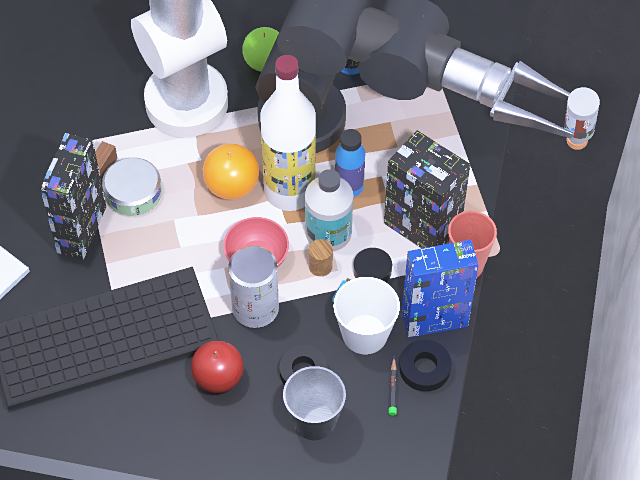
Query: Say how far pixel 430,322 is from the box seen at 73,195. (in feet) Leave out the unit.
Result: 1.7
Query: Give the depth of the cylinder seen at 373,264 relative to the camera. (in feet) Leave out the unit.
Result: 7.5
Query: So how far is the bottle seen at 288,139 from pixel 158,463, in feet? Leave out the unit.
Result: 1.5
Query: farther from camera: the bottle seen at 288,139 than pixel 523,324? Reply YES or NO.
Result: NO
